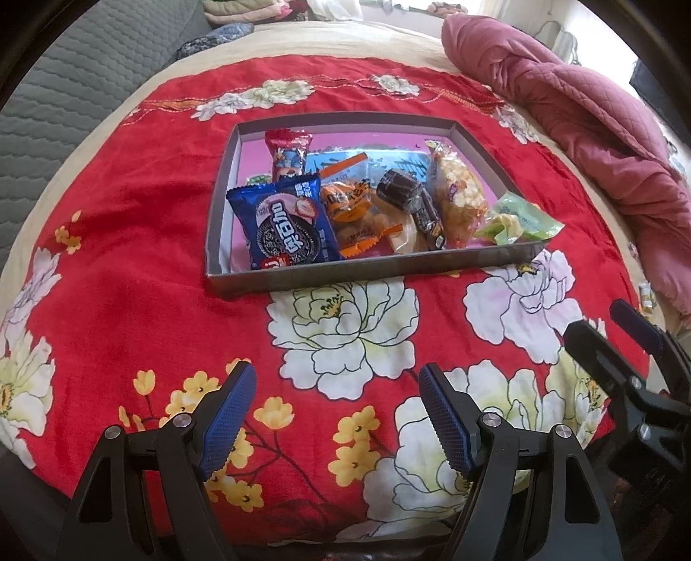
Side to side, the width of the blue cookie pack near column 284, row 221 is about 5.4 centimeters.
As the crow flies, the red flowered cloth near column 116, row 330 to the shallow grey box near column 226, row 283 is 10.6 centimeters.
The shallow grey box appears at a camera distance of 16.5 centimeters.
